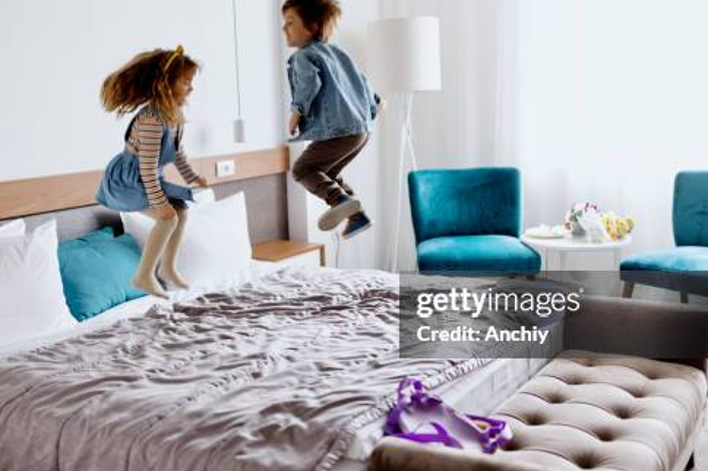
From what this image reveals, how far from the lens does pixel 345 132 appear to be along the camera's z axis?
1.67 meters

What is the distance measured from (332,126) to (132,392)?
1101 millimetres

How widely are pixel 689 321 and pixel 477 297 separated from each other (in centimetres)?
76

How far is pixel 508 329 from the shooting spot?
118 inches

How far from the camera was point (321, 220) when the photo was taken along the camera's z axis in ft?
5.58

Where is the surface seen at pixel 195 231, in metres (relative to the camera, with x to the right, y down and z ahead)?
(-0.69, -0.02, 3.57)

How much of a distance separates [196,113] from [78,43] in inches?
29.3

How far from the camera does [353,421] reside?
6.79ft

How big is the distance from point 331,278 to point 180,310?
764 mm

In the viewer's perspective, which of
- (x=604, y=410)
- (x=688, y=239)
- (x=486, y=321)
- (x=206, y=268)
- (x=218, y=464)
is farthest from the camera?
(x=688, y=239)

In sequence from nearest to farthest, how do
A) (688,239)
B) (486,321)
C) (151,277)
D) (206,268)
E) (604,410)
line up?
(151,277) → (604,410) → (486,321) → (206,268) → (688,239)

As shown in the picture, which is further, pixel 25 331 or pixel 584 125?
pixel 584 125

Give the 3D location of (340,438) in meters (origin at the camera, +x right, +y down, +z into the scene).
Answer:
(-0.03, 0.49, 2.01)

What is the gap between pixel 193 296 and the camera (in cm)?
341

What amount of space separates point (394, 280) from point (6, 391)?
5.82ft

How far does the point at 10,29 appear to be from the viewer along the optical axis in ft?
10.7

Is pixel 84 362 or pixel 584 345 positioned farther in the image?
pixel 584 345

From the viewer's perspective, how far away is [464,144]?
17.5 feet

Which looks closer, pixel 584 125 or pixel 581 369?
pixel 581 369

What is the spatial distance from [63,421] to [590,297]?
199 cm

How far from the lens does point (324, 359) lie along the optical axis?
2607mm

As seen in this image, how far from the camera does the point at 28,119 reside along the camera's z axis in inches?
133

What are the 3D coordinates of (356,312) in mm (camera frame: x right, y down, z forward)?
(8, 294, 3168)
